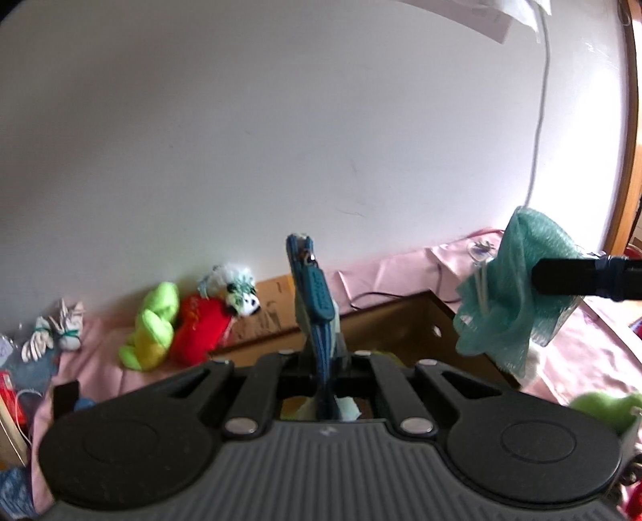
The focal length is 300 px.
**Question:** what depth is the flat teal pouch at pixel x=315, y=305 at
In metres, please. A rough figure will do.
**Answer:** 0.10

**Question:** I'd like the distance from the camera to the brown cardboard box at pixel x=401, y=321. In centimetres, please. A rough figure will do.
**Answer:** 42

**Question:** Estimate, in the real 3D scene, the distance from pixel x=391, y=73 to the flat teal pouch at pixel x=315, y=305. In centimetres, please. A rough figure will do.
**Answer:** 56

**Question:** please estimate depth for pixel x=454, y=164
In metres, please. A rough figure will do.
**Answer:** 0.62

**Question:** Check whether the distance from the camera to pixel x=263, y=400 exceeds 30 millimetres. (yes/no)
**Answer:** Yes.

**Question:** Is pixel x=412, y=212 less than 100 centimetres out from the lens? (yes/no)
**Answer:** Yes.

